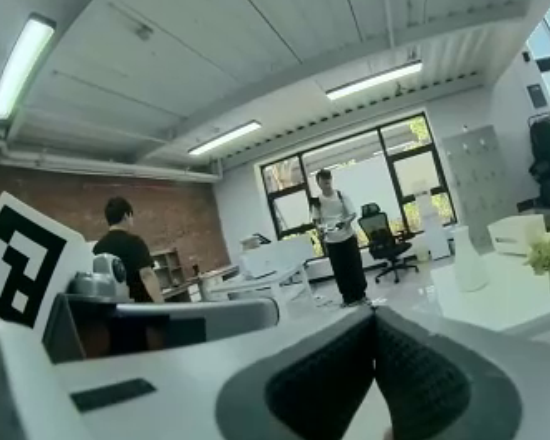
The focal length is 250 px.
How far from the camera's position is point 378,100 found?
3.71m

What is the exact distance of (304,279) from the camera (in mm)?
2478

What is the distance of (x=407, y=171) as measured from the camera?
3.92 meters

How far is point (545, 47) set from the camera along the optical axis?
216.1 centimetres

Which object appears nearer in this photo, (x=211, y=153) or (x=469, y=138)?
(x=469, y=138)

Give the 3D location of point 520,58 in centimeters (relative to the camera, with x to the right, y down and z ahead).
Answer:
(407.7, -288.3, 239.2)

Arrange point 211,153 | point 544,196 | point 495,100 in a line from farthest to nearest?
point 211,153 → point 495,100 → point 544,196

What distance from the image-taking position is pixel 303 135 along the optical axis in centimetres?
447.0

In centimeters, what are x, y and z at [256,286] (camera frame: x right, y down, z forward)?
(-16.0, 54.1, 214.8)

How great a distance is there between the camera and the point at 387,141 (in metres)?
4.00

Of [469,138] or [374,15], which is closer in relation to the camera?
[374,15]

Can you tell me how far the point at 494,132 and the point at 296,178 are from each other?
3566mm

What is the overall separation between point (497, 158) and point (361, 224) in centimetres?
235.7

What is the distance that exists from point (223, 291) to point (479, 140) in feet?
12.52

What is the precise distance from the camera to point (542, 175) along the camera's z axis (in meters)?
2.26

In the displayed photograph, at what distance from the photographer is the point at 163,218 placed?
14.911 ft

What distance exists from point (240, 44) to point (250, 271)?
6.659ft

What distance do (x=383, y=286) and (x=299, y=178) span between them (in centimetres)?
252.9

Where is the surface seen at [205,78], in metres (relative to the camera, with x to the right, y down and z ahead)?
(-0.832, -1.460, 2.587)

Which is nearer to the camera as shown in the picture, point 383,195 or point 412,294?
point 412,294

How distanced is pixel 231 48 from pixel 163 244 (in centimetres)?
328.1

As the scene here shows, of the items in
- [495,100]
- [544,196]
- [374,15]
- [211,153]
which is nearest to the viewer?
[374,15]

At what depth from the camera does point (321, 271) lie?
4.62 m
